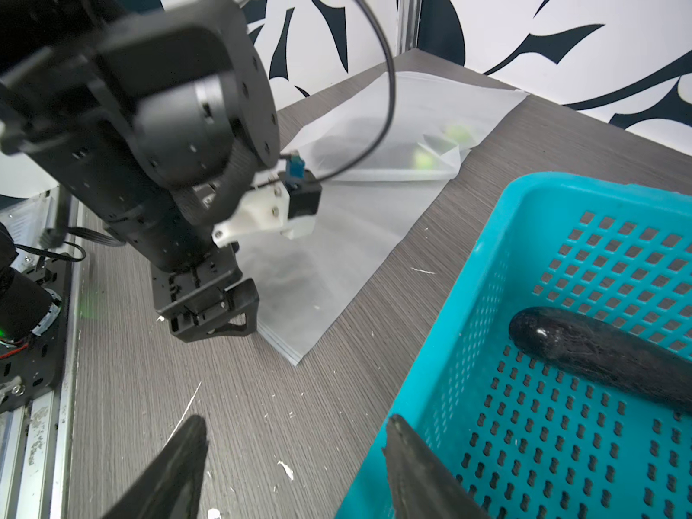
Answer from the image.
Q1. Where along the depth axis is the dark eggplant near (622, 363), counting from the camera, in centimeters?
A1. roughly 21.9 cm

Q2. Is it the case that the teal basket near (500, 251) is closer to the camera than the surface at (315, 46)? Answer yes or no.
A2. yes

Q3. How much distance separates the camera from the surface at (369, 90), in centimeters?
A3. roughly 55.4 cm

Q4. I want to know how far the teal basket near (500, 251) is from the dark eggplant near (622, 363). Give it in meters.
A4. roughly 0.104 m

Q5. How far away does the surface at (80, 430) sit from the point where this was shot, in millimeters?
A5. roughly 237 mm

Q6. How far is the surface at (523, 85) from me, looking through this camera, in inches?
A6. roughly 21.1 in

